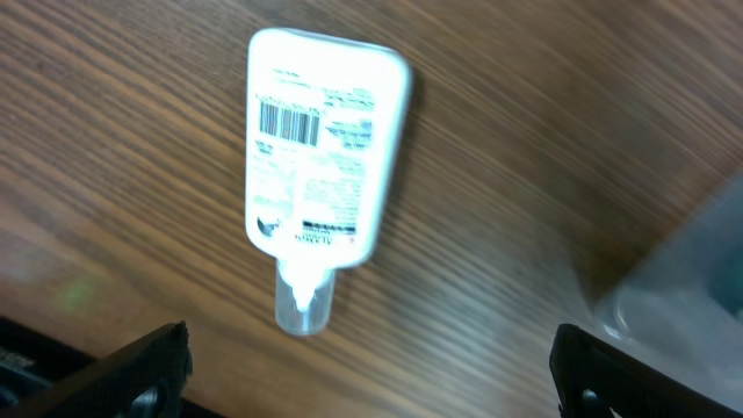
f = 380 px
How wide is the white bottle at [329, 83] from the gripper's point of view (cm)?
around 6.0 centimeters
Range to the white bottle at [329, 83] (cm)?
around 13.4 centimeters
